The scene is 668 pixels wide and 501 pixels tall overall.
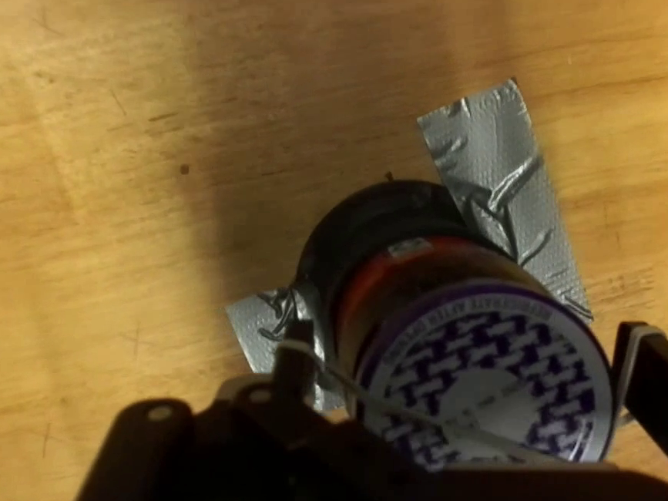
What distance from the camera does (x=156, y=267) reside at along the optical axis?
263 mm

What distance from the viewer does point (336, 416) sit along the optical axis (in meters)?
0.28

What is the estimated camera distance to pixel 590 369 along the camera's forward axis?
140 mm

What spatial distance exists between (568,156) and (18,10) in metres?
0.25

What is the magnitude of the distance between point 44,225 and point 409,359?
193 millimetres

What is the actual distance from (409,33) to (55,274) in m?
0.19

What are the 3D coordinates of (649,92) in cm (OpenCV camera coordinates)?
(14.5, -7.3, 25.5)

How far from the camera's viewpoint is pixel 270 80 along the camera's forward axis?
25.0 centimetres

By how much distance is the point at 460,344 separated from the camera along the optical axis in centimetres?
14.0

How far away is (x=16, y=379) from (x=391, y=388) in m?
0.21

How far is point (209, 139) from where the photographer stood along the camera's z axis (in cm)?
25.4

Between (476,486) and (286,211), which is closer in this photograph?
(476,486)

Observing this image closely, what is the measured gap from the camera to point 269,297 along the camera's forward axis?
0.875 feet

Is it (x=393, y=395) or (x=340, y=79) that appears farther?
(x=340, y=79)

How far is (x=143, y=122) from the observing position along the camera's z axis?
252mm

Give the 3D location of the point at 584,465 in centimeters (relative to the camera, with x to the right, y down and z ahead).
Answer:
(4.5, 3.8, 9.9)

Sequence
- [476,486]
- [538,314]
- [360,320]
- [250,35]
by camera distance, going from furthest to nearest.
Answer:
[250,35], [360,320], [538,314], [476,486]
